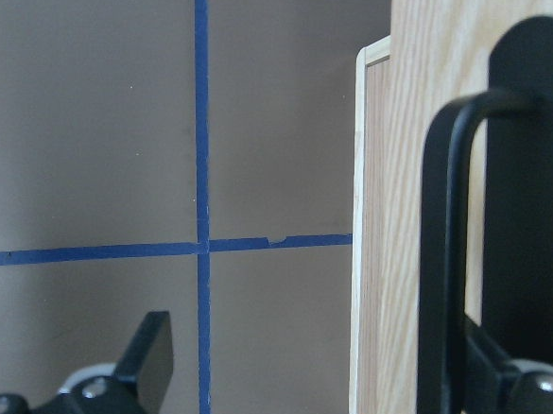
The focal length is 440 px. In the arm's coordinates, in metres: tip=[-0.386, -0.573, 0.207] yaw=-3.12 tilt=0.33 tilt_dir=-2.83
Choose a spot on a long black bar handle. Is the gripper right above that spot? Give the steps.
Long black bar handle: at (440, 353)
Spot straight below the gripper: (211, 236)
Error right in the image ≈ 0.027 m
Error up in the image ≈ 0.001 m
Image right, in the arm's axes = (cos(yaw), sin(yaw)) = (cos(-3.12), sin(-3.12)) = (-1.000, -0.022)
Image up, in the arm's axes = (-sin(yaw), cos(yaw)) = (0.022, -1.000)
Move = error right × image right + error up × image up = 0.027 × (-1.000, -0.022) + 0.001 × (0.022, -1.000) = (-0.027, -0.002) m
Goal = tip + move = (-0.386, -0.573) + (-0.027, -0.002) = (-0.413, -0.575) m
Length of the move = √((-0.027)² + (-0.002)²) = 0.027 m
Lined up (within 0.02 m)? 0.027 ≥ 0.02, so no
